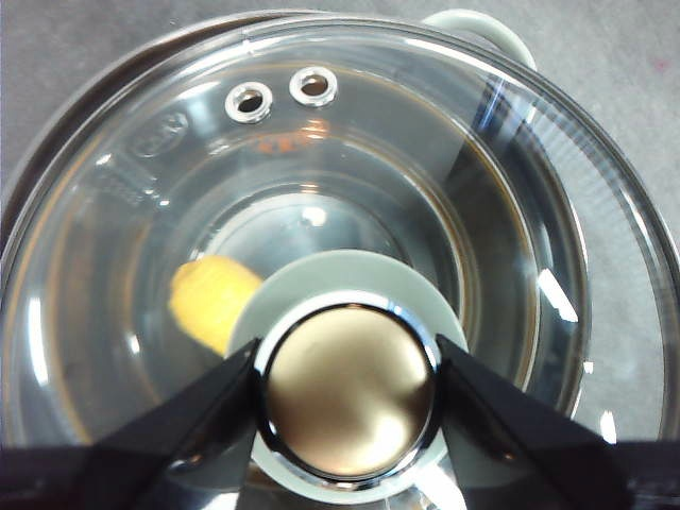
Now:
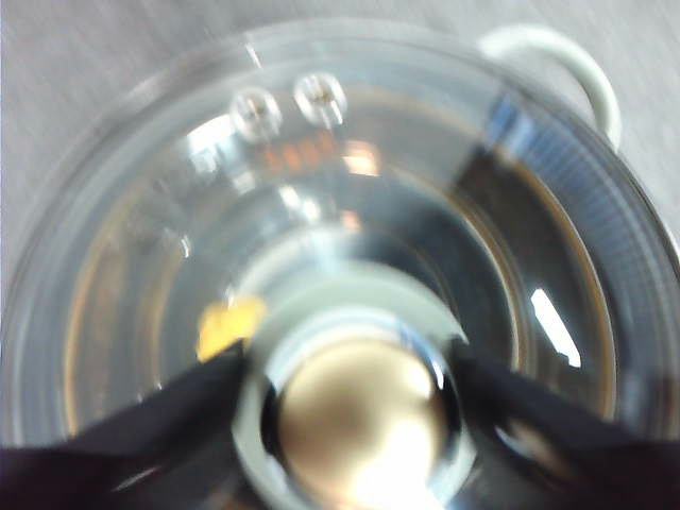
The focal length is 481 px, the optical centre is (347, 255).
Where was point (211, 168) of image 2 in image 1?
[182, 136]
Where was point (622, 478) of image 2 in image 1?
on the gripper
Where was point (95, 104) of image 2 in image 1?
[66, 92]
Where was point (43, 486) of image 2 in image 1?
on the gripper
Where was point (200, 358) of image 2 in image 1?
[176, 316]
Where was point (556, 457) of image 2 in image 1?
on the gripper
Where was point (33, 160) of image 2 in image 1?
[6, 146]
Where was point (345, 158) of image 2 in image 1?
[305, 127]
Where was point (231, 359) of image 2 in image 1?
on the gripper
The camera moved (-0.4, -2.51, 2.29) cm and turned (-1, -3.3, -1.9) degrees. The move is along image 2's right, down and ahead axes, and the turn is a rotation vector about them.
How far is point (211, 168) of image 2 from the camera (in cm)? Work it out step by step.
In image 1: (182, 136)
Lens distortion: small
Corrected for the turn = (182, 136) rotated by (1, 3.3, 1.9) degrees = (216, 124)
Parallax in y = 124 - 168 = -44 px
Pixels from centre = 124 - 255 = -131 px
Depth = (focal length * move down - pixels from centre * move ahead) / parallax = (481 * (-2.51) - (-131) * 2.29) / (-44) = (-1207.31 - (-299.99)) / (-44) = -907.32 / (-44) = 20.6 cm
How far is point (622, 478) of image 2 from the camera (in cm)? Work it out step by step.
In image 1: it moves with the camera, so can't triangulate
Estimated depth ≈ 6.5 cm
